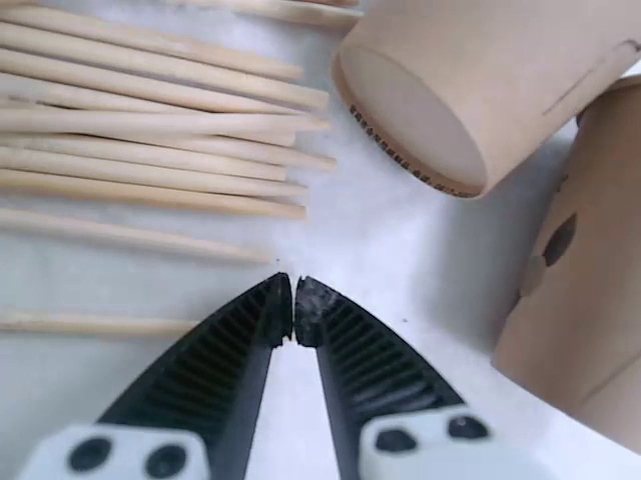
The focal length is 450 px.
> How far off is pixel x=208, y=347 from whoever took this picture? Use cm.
10.6 cm
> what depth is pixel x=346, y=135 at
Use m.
0.155 m
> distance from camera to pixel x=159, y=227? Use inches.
5.6 in
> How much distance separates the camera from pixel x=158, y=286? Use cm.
14.3 cm
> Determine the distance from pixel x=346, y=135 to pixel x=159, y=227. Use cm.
6.8 cm
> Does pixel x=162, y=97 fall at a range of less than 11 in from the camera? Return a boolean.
true
